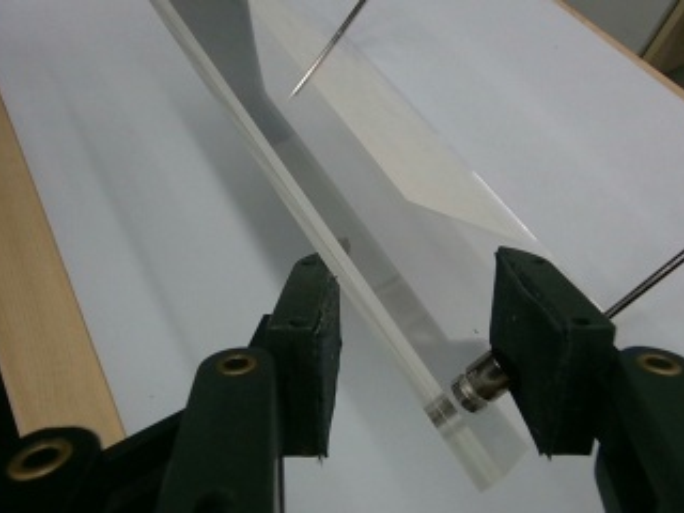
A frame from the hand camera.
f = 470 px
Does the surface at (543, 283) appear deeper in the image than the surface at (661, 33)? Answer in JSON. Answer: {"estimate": false}
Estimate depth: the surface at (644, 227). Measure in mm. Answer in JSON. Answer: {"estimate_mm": 310}
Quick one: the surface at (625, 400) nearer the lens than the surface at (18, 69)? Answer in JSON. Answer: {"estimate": true}
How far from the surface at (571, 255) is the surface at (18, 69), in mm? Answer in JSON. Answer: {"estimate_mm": 417}
